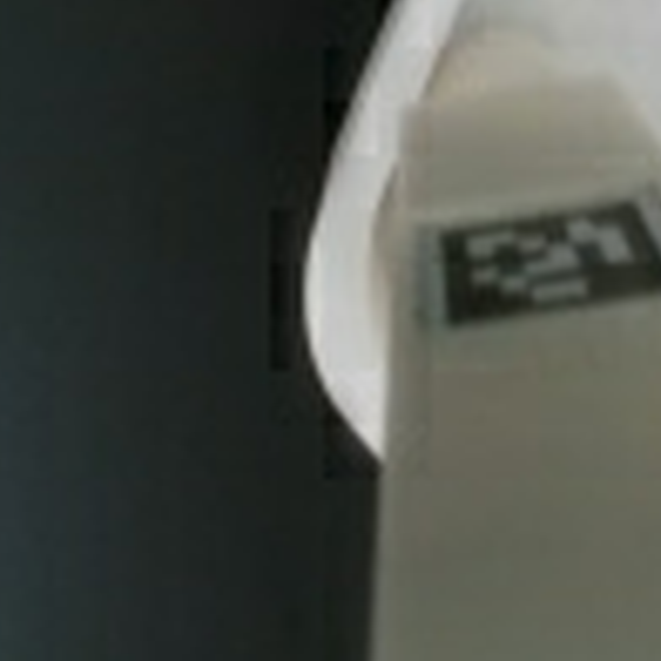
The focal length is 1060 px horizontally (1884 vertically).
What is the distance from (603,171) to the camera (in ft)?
0.389

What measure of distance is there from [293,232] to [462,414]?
0.361 ft

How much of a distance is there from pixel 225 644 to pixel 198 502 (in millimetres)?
16

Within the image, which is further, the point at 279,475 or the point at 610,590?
the point at 279,475

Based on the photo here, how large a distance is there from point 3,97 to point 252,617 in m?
0.067

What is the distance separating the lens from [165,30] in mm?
183

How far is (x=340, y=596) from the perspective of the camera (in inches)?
7.75

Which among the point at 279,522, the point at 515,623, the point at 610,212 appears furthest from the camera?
the point at 279,522

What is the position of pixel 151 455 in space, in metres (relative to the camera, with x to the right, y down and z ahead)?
(-0.032, 0.012, 0.196)

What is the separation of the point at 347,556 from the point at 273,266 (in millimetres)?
33

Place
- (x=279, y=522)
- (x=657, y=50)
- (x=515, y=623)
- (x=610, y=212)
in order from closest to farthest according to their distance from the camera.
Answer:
(x=515, y=623) → (x=610, y=212) → (x=657, y=50) → (x=279, y=522)

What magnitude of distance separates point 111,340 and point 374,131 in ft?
0.200

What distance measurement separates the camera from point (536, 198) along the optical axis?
0.376 feet

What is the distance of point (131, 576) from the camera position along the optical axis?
0.200 m

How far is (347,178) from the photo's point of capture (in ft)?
0.513

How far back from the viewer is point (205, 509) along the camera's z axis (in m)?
0.196

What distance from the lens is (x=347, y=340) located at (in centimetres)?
15.9

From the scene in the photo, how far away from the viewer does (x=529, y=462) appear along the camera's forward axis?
71 millimetres

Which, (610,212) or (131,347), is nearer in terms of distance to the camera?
(610,212)

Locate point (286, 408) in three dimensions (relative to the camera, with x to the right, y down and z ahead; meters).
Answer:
(-0.008, 0.008, 0.192)

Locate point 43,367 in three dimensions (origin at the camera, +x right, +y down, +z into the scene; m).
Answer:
(-0.050, 0.004, 0.195)

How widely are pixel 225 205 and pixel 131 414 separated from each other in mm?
28
